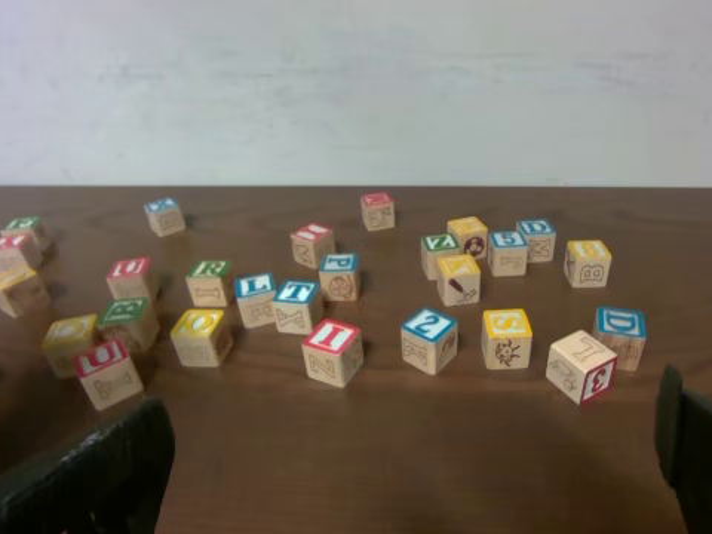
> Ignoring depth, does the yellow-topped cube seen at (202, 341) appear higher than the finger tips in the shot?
yes
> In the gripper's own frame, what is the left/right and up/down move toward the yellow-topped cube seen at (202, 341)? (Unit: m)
left 0.147 m, then down 0.116 m
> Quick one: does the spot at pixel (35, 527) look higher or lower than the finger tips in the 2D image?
lower
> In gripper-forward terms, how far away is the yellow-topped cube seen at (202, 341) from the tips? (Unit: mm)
209 mm
